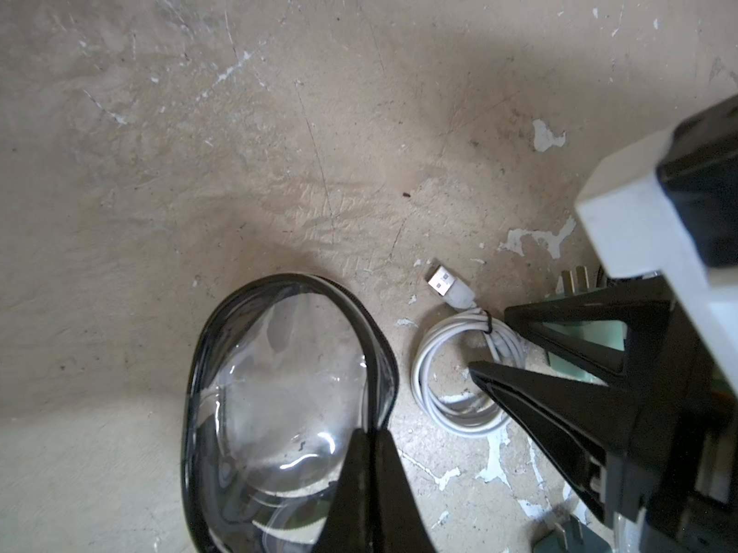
If I'm looking through this camera, how far away is point (352,146)? 6.6 in
Point (511,73) farther than point (151,287) by? 2.7 in
Which is the more distant of point (141,126) and point (633,274)? point (141,126)
distance from camera to point (380,160)? 6.8 in
Does point (89,419) lie beyond 10 in of the camera? no
